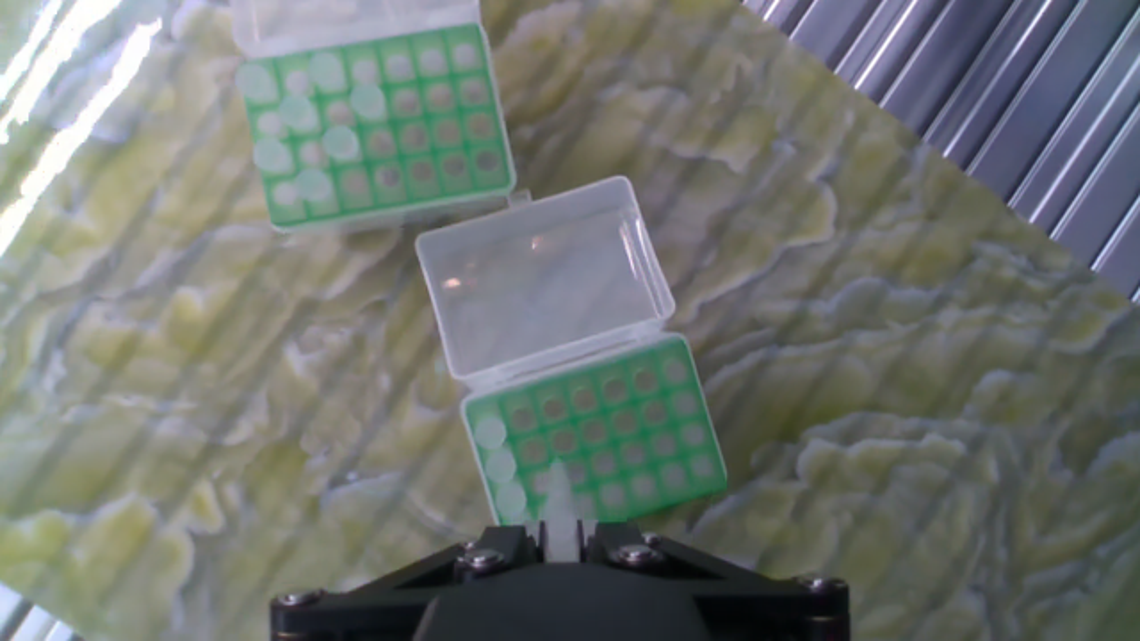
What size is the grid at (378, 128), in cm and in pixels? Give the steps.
Real size ~ 12.0 cm
Opposite edges: (253, 149), (499, 108)
Size in the image = sqrt((499 - 253)**2 + (149 - 108)**2) = 249 px
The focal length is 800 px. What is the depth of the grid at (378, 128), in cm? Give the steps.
Depth = focal length * real size / size in the image = 800 * 12.0 / 249 = 38.6 cm
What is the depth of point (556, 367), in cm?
42.4
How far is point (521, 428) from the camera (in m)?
0.42
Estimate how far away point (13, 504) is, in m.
0.53
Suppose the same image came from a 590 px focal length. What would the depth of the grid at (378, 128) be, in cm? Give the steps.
Depth = focal length * real size / size in the image = 590 * 12.0 / 249 = 28.4 cm
